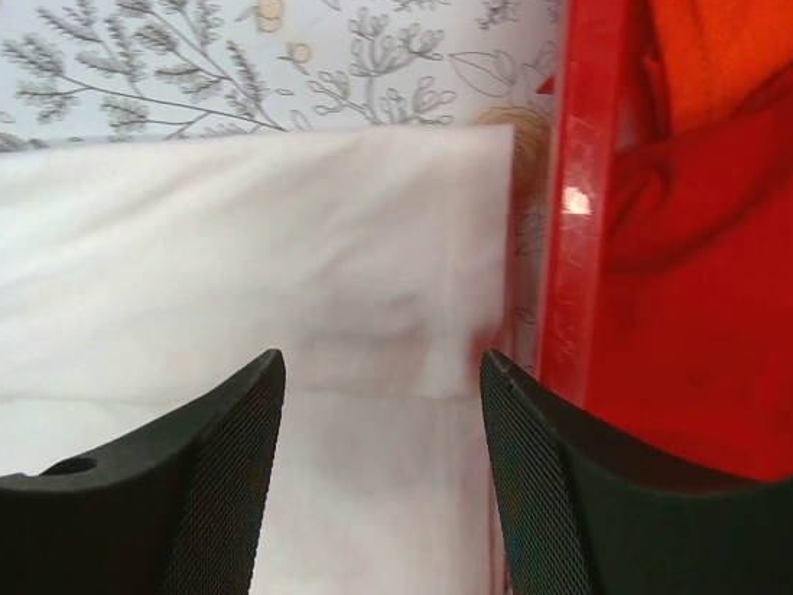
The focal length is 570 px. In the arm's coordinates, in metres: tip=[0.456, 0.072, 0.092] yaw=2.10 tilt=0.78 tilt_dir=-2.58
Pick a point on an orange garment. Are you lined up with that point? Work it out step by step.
Orange garment: pixel (740, 5)
Spot straight below the gripper: (391, 318)
Gap right in the image ≈ 0.113 m
Gap up in the image ≈ 0.106 m
Image right, in the arm's axes = (cos(yaw), sin(yaw)) = (cos(2.10), sin(2.10)) = (-0.505, 0.863)
Image up, in the arm's axes = (-sin(yaw), cos(yaw)) = (-0.863, -0.505)
Move = gap right · image right + gap up · image up = 0.113 · (-0.505, 0.863) + 0.106 · (-0.863, -0.505) = (-0.149, 0.044) m
New position = tip + move = (0.456, 0.072) + (-0.149, 0.044) = (0.307, 0.116) m
Distance to move = √((-0.149)² + 0.044²) = 0.155 m
Lined up (within 0.02 m)? 0.155 ≥ 0.02, so no
